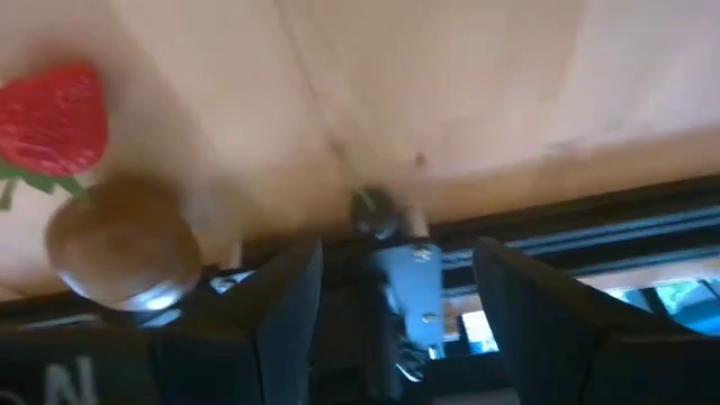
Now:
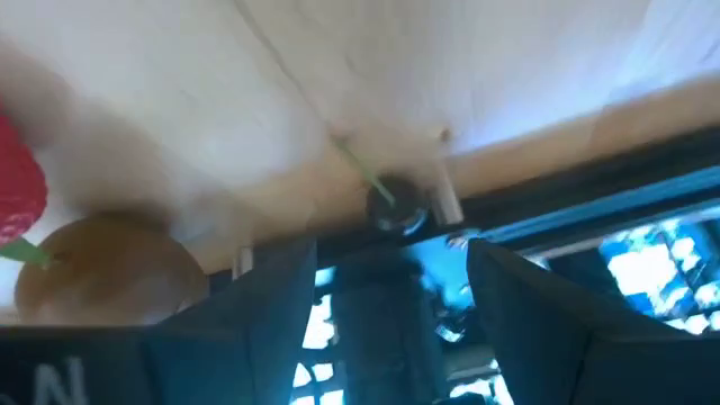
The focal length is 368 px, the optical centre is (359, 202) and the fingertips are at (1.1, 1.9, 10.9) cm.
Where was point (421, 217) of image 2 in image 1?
[393, 226]
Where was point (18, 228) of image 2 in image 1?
[86, 162]
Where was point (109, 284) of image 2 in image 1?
[126, 233]
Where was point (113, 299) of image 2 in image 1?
[126, 246]
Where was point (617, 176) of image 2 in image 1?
[555, 219]
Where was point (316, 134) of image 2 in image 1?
[319, 138]
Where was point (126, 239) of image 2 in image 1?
[145, 203]
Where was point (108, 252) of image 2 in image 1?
[130, 208]
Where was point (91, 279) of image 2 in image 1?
[114, 226]
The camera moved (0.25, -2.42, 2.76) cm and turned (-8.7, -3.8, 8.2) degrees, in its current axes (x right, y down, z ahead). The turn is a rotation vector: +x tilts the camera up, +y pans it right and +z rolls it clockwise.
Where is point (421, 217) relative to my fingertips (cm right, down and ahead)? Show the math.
Match in image 1: (393, 226)
Lens distortion: small
With the camera's turn undone = (393, 226) rotated by (8.7, 3.8, -8.2) degrees = (417, 163)
Disparity in y = 163 − 217 = -54 px
Pixels from centre = 163 − 202 = -39 px
Depth = (focal length × move down − pixels from centre × move ahead) ÷ disparity = (368 × (-2.42) − (-39) × 2.76) ÷ (-54) = (-890.56 − (-107.64)) ÷ (-54) = -782.92 ÷ (-54) = 14.5 cm
Right of the camera = (x − centre x) × depth ÷ focal length = (421 − 359) × 14.5 ÷ 368 = 2.4 cm
Down from the camera = (y − centre y) × depth ÷ focal length = (217 − 202) × 14.5 ÷ 368 = 0.6 cm
From the fingertips = (right, down, depth) − fingertips = (2.4, 0.6, 14.5) − (1.1, 1.9, 10.9) = (1.3, -1.3, 3.6) cm
Is that point where the fingertips would close? no
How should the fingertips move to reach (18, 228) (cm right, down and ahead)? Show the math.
Match in image 1: (86, 162)
Lens distortion: small
With the camera's turn undone = (86, 162) rotated by (8.7, 3.8, -8.2) degrees = (111, 145)
Disparity in x = 111 − 18 = 93 px
Pixels from centre = 111 − 359 = -248 px
Depth = (focal length × move right − pixels from centre × move ahead) ÷ disparity = (368 × 0.25 − (-248) × 2.76) ÷ 93 = (92 − (-684.48)) ÷ 93 = 776.48 ÷ 93 = 8.3 cm
Right of the camera = (x − centre x) × depth ÷ focal length = (18 − 359) × 8.3 ÷ 368 = -7.7 cm
Down from the camera = (y − centre y) × depth ÷ focal length = (228 − 202) × 8.3 ÷ 368 = 0.6 cm
From the fingertips = (right, down, depth) − fingertips = (-7.7, 0.6, 8.3) − (1.1, 1.9, 10.9) = (-8.8, -1.3, -2.6) cm
Is that point where the fingertips would close? no
